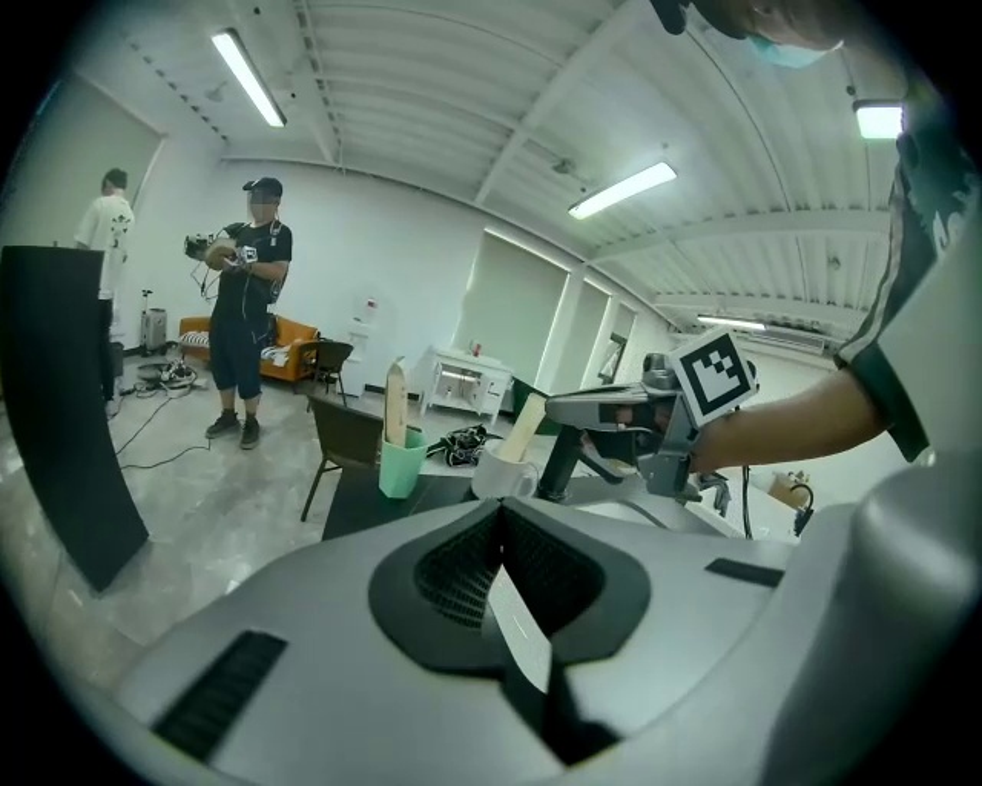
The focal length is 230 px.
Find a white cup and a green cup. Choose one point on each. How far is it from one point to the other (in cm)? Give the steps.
White cup: at (496, 479), depth ≈ 36.3 cm
Green cup: at (401, 467), depth ≈ 31.0 cm
Offset across the image ≈ 14.2 cm
Depth offset = 36.3 - 31.0 = 5.3 cm
Straight-line distance = sqrt(offset across the image^2 + depth offset^2) = sqrt(14.2^2 + 5.3^2) = 15.2 cm
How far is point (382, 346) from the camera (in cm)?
279.0
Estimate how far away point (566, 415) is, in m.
0.215
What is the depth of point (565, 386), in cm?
412.4
